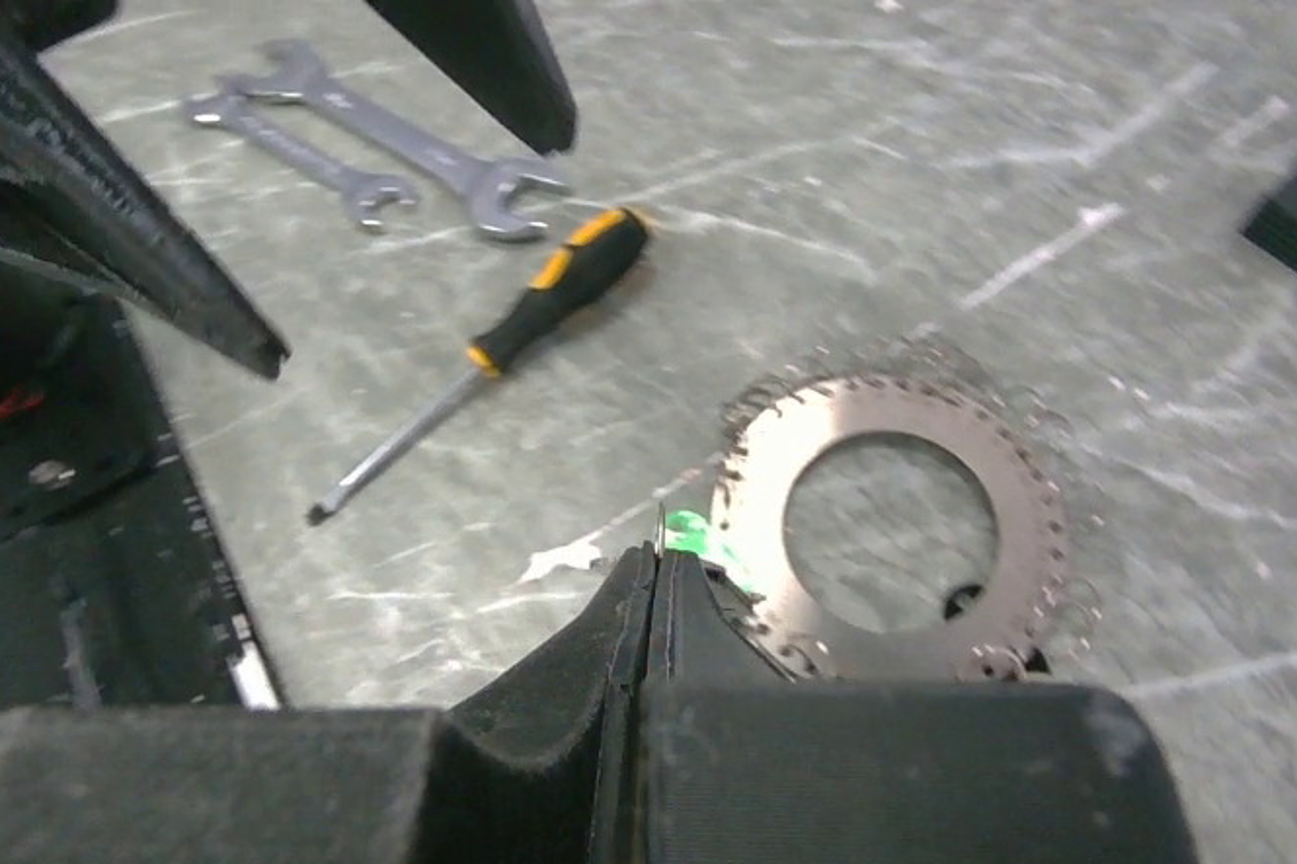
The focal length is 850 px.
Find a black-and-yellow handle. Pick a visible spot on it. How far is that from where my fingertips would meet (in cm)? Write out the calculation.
Where the fingertips would meet: at (663, 570), depth ≈ 14.9 cm
Black-and-yellow handle: at (597, 254), depth ≈ 38.0 cm
Forward = object depth - fingertip depth = 38.0 - 14.9 = 23.1 cm
Right of the fingertips ≈ -3.8 cm
Down from the fingertips ≈ -11.3 cm
Total distance = sqrt(forward^2 + right^2 + down^2) = sqrt(23.1^2 + (-3.8)^2 + (-11.3)^2) = 26.0 cm
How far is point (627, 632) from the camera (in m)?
0.102
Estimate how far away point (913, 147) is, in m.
0.427
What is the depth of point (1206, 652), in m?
0.315
